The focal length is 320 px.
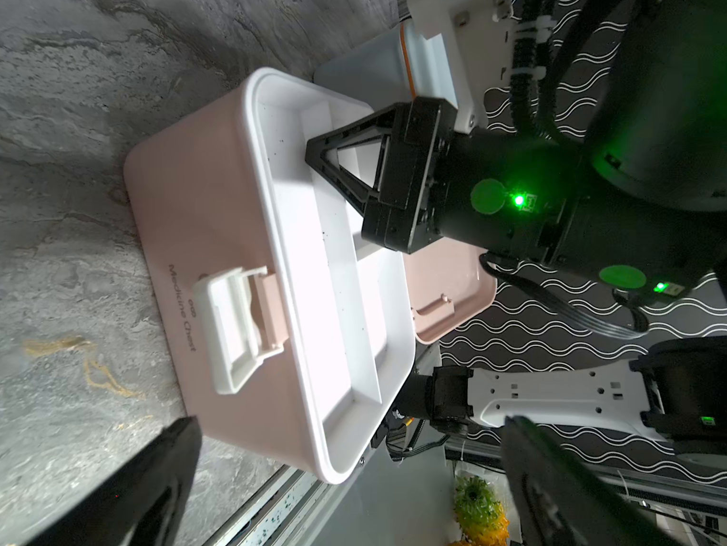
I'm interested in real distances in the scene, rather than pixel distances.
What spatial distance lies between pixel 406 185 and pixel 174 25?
23.9 cm

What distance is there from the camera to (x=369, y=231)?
178mm

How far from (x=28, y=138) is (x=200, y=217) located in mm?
103

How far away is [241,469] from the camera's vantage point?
28.4 centimetres

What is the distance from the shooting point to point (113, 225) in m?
0.202

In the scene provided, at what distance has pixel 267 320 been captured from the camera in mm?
154

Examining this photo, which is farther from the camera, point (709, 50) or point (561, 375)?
point (561, 375)

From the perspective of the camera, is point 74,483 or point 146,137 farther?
point 146,137

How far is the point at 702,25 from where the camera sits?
0.093 meters

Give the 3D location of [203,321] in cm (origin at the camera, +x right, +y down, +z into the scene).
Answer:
(-6.5, 1.8, 13.0)

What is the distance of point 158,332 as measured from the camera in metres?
0.225

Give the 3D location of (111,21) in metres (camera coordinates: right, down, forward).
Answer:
(-0.172, -0.160, 0.203)

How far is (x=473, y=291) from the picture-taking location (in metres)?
0.410

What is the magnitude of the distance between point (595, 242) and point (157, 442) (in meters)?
0.167

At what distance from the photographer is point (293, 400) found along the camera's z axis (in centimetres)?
17.4

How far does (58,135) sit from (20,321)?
101 millimetres

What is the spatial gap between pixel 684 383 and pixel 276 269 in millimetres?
393

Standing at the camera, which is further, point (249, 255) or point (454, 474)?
point (454, 474)

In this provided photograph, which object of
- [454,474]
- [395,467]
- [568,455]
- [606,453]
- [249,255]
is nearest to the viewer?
[568,455]

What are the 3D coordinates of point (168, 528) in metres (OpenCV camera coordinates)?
(-0.050, 0.061, 0.083)

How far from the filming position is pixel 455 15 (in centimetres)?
16.0

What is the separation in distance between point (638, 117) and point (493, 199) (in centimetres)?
6.0

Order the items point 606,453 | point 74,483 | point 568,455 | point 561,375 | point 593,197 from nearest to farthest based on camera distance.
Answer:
point 568,455, point 593,197, point 74,483, point 561,375, point 606,453
